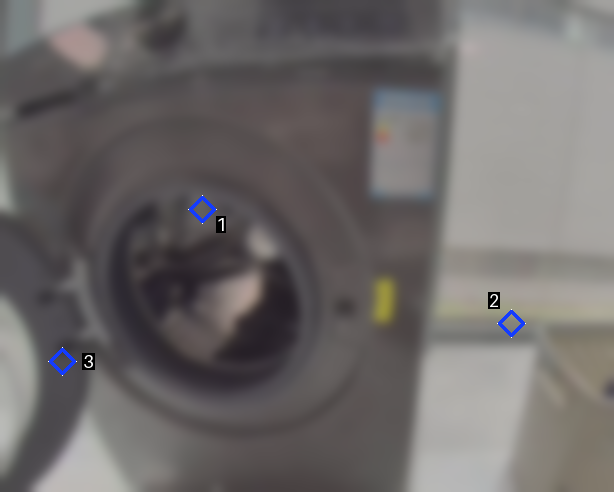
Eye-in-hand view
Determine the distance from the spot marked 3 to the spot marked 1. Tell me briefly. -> Roughly 35.4 centimeters.
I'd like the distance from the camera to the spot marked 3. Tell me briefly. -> Somewhere near 44.9 centimeters.
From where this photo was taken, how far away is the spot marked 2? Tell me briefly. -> The depth is 113.8 centimeters.
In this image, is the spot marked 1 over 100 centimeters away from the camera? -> nope
